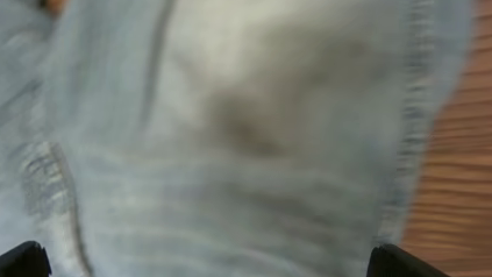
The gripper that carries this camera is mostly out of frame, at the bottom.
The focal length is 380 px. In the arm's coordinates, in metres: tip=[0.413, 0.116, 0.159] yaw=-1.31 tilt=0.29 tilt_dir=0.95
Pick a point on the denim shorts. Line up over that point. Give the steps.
Denim shorts: at (176, 130)
Where the gripper would land: (255, 128)
Error right in the image ≈ -0.055 m
Error up in the image ≈ -0.005 m
Image right, in the arm's axes = (cos(yaw), sin(yaw)) = (cos(-1.31), sin(-1.31)) = (0.258, -0.966)
Image up, in the arm's axes = (-sin(yaw), cos(yaw)) = (0.966, 0.258)
Move = error right * image right + error up * image up = -0.055 * (0.258, -0.966) + (-0.005) * (0.966, 0.258) = (-0.019, 0.052) m
New position = tip + move = (0.413, 0.116) + (-0.019, 0.052) = (0.394, 0.168) m
Distance to move = sqrt((-0.019)^2 + 0.052^2) = 0.055 m
Lined up to begin with (within 0.02 m)? 0.055 >= 0.02, so no
